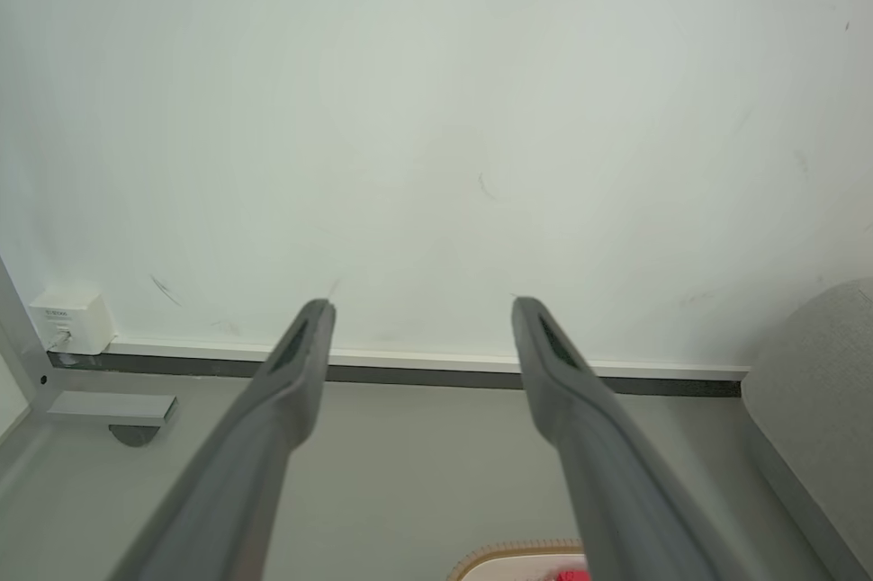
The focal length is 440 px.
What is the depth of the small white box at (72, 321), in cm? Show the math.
Physical size ≈ 10.0 cm
Endpoints: (72, 290), (72, 353)
Apparent size = 353 - 290 = 63 px
Distance = focal length × physical size / apparent size = 440 × 10.0 / 63 = 69.8 cm
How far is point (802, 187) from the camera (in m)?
0.588
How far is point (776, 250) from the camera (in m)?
0.639
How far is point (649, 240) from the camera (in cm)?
63.1
